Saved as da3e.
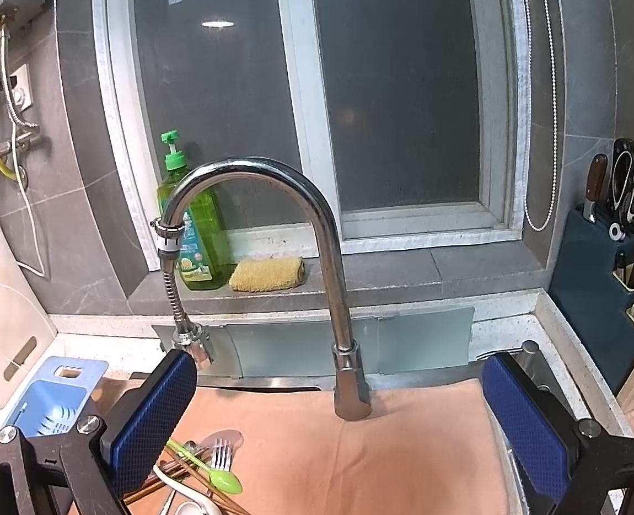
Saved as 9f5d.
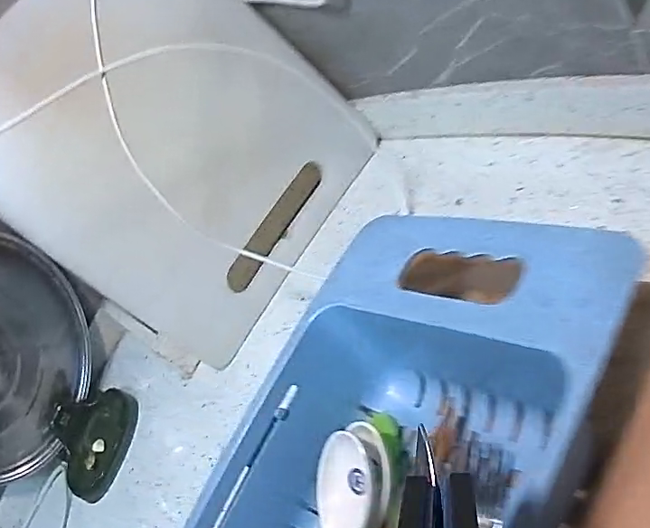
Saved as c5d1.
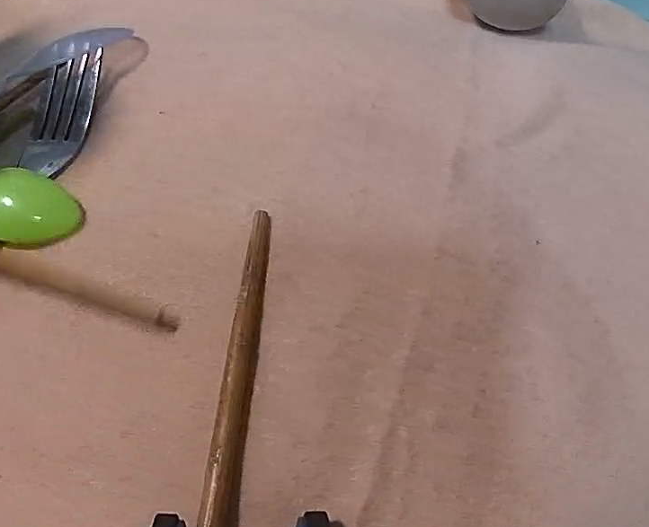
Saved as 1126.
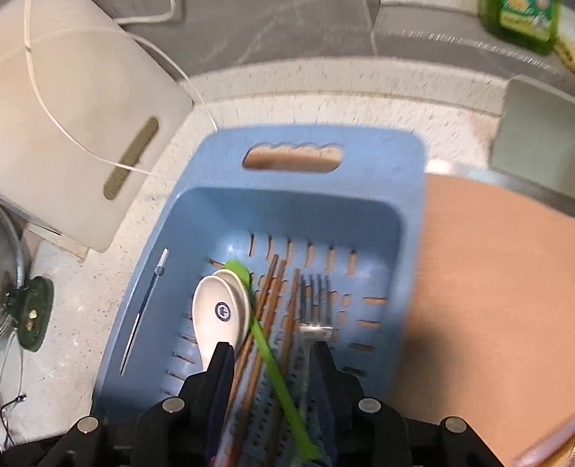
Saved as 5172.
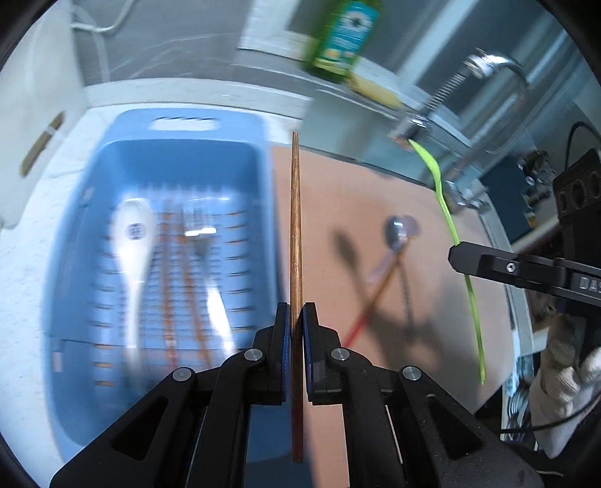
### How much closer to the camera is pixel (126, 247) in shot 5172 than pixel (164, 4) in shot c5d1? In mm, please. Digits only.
57

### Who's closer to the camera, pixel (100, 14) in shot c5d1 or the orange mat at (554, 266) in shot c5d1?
orange mat at (554, 266) in shot c5d1

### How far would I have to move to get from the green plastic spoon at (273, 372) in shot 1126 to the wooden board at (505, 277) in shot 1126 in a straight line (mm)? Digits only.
181

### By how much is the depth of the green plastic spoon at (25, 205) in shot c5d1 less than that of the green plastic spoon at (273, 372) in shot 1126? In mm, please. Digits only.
34

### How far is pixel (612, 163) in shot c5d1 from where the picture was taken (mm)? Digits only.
169

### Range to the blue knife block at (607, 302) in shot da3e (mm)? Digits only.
336

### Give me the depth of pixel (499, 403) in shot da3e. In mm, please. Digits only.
91

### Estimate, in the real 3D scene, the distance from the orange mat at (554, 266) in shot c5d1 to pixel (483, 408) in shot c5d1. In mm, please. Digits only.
48

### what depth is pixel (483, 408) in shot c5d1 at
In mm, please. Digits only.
128

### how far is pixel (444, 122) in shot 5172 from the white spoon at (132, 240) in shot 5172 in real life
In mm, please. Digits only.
804

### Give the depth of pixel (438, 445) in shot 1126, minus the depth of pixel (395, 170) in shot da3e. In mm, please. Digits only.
-550

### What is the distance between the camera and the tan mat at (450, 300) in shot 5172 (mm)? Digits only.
276

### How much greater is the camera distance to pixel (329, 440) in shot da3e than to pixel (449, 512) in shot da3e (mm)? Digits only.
112

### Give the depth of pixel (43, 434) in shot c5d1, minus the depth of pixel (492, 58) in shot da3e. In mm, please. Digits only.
-363

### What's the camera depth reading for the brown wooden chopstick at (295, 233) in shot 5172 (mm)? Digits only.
138

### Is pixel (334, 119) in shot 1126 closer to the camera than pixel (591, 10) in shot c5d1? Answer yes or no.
no

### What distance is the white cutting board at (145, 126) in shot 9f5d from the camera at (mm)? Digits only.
446

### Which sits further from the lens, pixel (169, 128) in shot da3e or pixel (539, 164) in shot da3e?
pixel (169, 128) in shot da3e

